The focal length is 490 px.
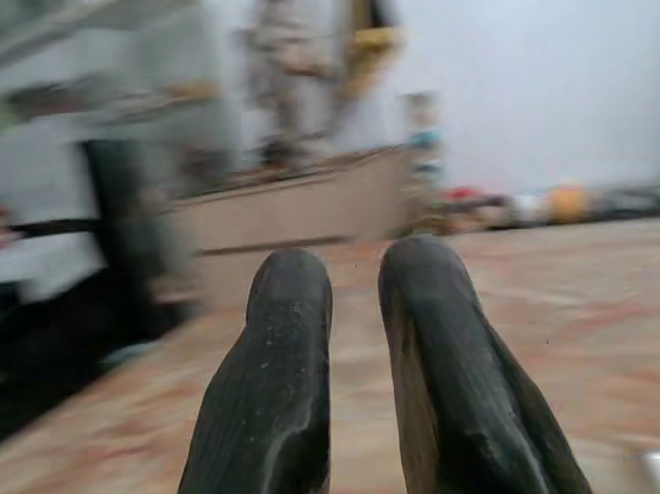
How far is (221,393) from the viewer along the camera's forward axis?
0.206 ft

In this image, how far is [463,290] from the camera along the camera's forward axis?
0.08 m

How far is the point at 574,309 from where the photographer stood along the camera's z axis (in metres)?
0.52

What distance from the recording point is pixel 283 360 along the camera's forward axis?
64 millimetres

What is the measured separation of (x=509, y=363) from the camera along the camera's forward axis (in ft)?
0.21

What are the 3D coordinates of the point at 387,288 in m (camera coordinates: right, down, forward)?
(0.011, 0.008, 0.093)

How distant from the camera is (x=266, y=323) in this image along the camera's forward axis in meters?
0.07

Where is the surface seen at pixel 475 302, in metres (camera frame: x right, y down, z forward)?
(0.023, 0.009, 0.077)

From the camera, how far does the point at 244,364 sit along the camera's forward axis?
0.06m

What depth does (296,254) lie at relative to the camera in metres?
0.10

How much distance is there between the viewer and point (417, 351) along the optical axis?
7.0cm

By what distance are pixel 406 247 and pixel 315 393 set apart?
0.04 metres

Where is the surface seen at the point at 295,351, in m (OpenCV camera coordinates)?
(-0.005, 0.014, 0.066)

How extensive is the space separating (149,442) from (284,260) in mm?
422

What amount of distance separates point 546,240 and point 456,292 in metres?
0.87
